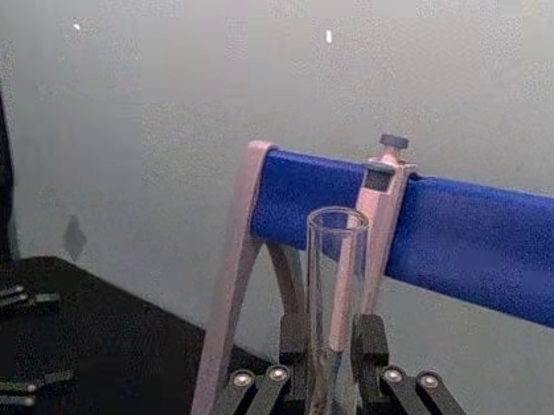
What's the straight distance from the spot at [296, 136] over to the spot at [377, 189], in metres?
Around 0.22 metres.
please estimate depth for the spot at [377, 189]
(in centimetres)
Approximately 31 centimetres.
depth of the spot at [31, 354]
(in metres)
I'd say 0.62 metres.
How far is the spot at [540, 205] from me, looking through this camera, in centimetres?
Somewhere near 28 centimetres.
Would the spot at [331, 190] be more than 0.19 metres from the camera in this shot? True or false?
True.
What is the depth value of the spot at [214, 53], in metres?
I'd estimate 0.57 metres.
